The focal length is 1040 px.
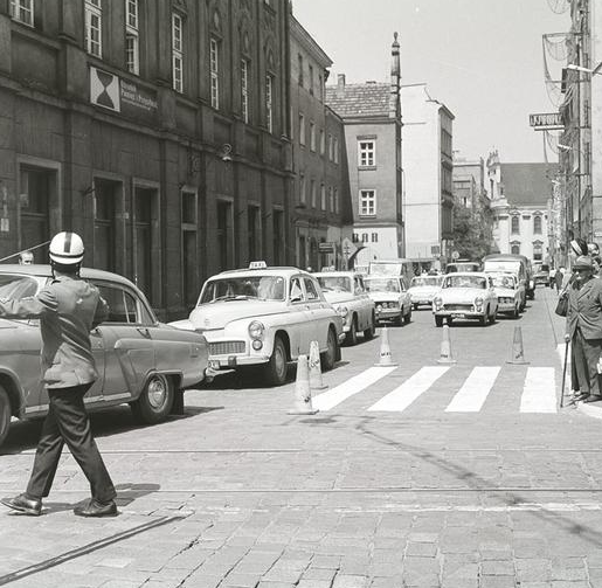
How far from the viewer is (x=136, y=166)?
24.5 m

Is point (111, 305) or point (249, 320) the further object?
point (249, 320)

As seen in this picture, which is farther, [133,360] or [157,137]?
[157,137]

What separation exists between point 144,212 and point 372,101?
51572 mm

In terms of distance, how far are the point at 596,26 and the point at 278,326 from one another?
3428 centimetres

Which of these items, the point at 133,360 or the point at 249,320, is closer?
the point at 133,360

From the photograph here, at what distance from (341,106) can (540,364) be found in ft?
195

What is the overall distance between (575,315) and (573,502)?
5.65m

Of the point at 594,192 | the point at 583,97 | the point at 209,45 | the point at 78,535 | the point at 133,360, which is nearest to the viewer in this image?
the point at 78,535

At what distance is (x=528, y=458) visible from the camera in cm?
879

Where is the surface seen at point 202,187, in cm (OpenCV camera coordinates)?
(-276, -299, 2911)

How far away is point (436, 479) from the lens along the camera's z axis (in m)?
7.91

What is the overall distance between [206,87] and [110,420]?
18.9 m

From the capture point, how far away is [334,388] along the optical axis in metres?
15.1

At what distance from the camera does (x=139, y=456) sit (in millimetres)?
9394

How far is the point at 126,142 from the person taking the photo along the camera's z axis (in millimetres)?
23939

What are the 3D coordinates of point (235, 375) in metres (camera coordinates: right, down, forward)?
(-1.11, 1.39, 17.64)

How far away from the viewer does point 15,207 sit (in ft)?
60.8

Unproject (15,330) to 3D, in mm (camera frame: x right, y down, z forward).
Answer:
(-2679, 341, 9668)

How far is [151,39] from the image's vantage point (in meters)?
25.6

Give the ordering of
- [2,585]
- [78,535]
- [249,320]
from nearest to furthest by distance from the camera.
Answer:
[2,585] → [78,535] → [249,320]

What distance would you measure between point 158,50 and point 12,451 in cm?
1794

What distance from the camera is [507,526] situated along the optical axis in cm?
636
